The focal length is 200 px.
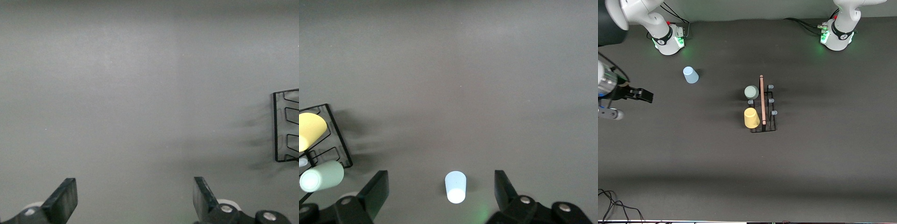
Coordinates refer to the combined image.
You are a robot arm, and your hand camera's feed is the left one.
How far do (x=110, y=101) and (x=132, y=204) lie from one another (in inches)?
14.13

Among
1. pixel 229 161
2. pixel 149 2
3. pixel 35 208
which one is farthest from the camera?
pixel 229 161

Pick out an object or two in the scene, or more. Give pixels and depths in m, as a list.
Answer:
- holder [290,126]: 0.630 m

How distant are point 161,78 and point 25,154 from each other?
515mm

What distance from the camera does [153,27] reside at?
0.60 meters

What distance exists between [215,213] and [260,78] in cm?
61.8

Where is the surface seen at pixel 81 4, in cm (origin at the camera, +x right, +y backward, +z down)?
(-20.6, -59.7, -32.2)

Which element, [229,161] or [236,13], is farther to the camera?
[229,161]

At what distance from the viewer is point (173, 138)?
0.64 m

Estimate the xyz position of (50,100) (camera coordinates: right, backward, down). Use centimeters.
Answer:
(-31.6, -63.2, -3.7)

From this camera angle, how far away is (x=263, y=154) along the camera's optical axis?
643 millimetres

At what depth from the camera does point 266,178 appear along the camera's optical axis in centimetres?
65.2

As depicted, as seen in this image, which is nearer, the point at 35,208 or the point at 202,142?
the point at 35,208

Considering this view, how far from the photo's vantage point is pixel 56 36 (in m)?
0.61

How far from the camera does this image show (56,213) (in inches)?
4.62

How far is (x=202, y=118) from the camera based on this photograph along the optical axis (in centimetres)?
63.2

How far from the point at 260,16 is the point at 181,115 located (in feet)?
1.23

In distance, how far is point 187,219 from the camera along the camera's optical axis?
2.207 ft
